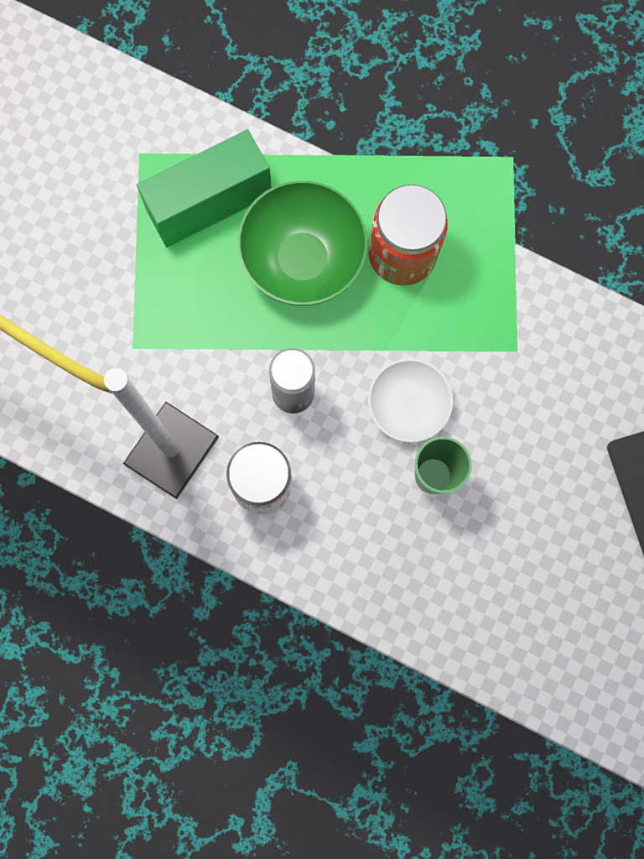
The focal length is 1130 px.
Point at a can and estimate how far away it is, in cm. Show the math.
Pixel: (260, 477)
Edges: (226, 478), (291, 478)
Apparent size = 291 - 226 = 65 px
Physical size: about 7.3 cm
Distance = focal length * physical size / apparent size = 1130 * 7.3 / 65 = 126.9 cm
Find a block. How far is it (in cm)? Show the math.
Pixel: (205, 188)
Edges: (149, 217), (264, 159)
Apparent size = sqrt((264 - 149)^2 + (217 - 159)^2) = 129 px
Physical size: about 15.6 cm
Distance = focal length * physical size / apparent size = 1130 * 15.6 / 129 = 136.7 cm
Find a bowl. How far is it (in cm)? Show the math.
Pixel: (410, 400)
Edges: (380, 370), (440, 429)
Apparent size = sqrt((440 - 380)^2 + (429 - 370)^2) = 84 px
Physical size: about 10.3 cm
Distance = focal length * physical size / apparent size = 1130 * 10.3 / 84 = 138.6 cm
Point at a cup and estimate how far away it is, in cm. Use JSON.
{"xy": [442, 465], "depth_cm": 139.2}
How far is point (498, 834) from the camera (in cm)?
203.4
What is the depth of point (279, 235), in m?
1.436
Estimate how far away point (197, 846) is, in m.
2.022
